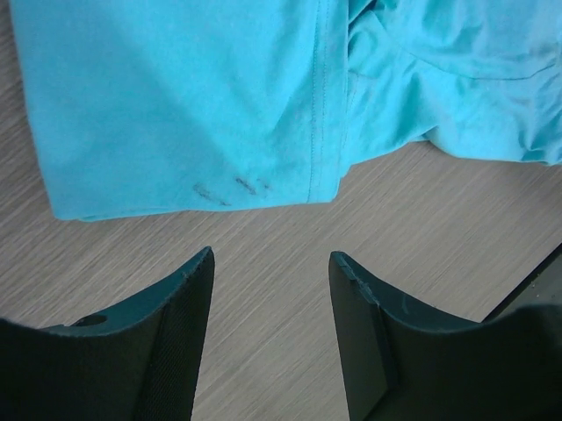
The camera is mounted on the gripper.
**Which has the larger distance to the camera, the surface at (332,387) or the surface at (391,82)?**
the surface at (332,387)

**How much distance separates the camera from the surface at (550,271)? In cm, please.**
roughly 44.5 cm

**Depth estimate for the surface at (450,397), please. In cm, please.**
roughly 5.4 cm

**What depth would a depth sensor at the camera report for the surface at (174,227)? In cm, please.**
roughly 21.7 cm

